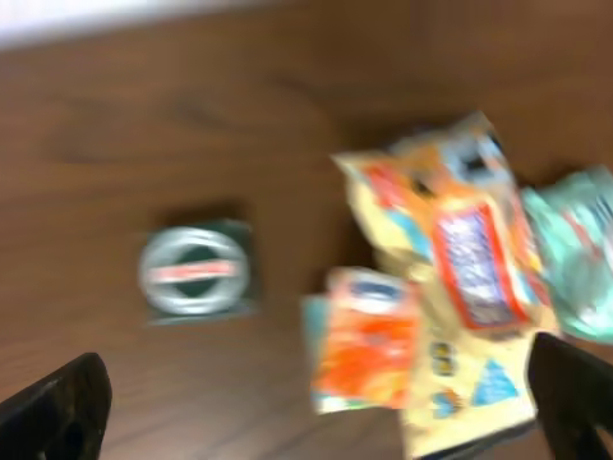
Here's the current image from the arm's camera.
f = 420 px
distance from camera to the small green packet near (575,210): 28.6cm
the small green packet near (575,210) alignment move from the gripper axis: Right by 18.5cm; down by 3.6cm
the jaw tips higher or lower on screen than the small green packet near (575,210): Lower
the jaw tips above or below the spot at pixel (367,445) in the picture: Above
